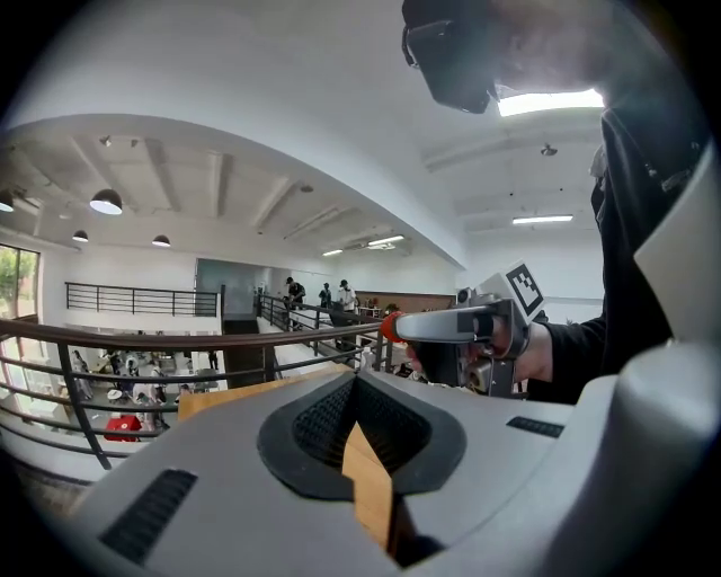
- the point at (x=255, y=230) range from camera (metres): 4.82
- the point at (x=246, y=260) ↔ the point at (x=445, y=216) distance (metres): 5.39
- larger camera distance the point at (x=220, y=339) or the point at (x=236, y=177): point at (x=236, y=177)
